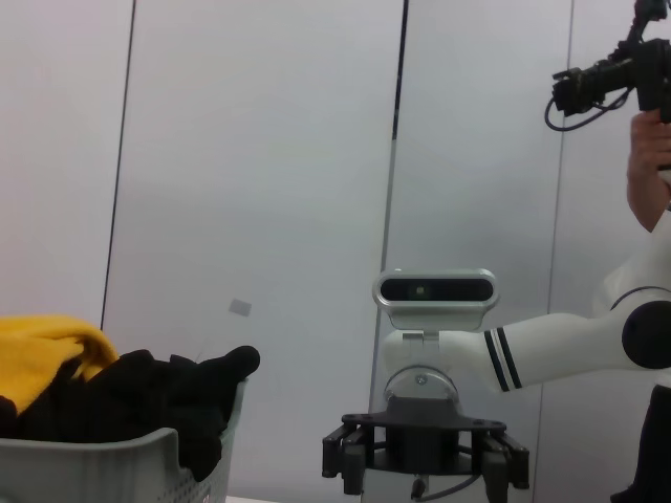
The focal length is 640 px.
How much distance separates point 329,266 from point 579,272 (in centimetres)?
34.8

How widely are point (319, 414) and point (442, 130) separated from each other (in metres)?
0.434

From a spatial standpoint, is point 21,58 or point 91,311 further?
point 91,311

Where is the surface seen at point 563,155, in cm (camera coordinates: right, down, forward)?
(33.3, -14.0, 91.2)

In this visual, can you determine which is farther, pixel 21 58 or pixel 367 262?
pixel 367 262

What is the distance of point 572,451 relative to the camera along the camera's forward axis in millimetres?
924

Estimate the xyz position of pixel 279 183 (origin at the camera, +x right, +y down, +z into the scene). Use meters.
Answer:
(-0.069, -0.100, 0.898)

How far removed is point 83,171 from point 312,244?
1.028ft

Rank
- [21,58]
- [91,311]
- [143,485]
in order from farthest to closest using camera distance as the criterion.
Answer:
1. [91,311]
2. [21,58]
3. [143,485]

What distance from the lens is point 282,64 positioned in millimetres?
914

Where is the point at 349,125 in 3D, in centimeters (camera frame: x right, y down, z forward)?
(3.0, -18.4, 90.5)

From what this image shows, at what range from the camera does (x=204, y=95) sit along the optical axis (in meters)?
0.909

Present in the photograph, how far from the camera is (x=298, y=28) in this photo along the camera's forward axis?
0.918 m

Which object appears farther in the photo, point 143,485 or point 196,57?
point 196,57

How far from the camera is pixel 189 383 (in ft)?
1.653

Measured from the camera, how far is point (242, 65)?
36.03 inches

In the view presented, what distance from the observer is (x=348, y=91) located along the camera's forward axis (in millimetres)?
909

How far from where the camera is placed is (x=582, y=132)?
0.912 m

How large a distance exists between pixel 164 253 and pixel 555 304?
0.550 metres

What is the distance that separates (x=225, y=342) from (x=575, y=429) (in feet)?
1.684

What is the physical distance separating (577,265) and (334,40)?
467 mm

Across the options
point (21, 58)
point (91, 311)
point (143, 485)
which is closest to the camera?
point (143, 485)

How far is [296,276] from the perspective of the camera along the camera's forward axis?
2.918 ft
